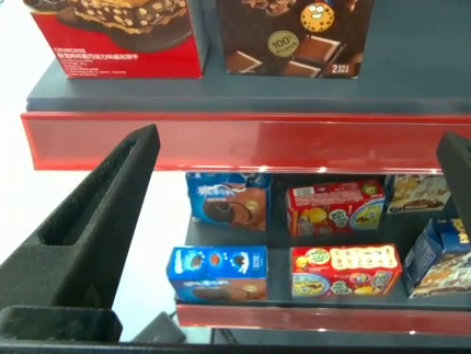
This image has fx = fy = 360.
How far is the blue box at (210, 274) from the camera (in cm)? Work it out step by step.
Physical span ≈ 13.1 cm
Edge pixels: (168, 274), (266, 274)
Span in pixels = 266 - 168 = 98 px
Depth = focal length * physical span / span in pixels = 360 * 13.1 / 98 = 48.1 cm
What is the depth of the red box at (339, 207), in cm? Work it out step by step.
Physical span ≈ 14.5 cm
Edge pixels: (286, 214), (383, 202)
Span in pixels = sqrt((383 - 286)^2 + (214 - 202)^2) = 98 px
Depth = focal length * physical span / span in pixels = 360 * 14.5 / 98 = 53.3 cm
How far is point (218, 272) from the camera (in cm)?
47.0
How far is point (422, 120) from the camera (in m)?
0.220
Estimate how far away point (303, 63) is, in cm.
22.8
